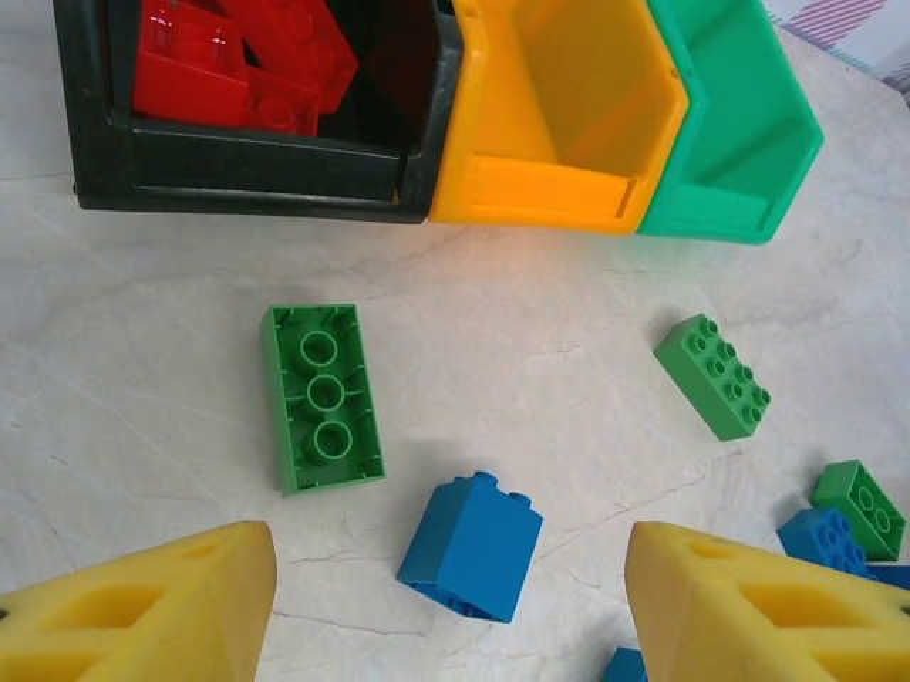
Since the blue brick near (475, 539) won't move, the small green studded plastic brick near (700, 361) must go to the left in the image to meet it.
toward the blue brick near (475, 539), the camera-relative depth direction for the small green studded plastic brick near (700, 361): closer
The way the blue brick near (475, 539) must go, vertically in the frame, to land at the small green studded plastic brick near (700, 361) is up.
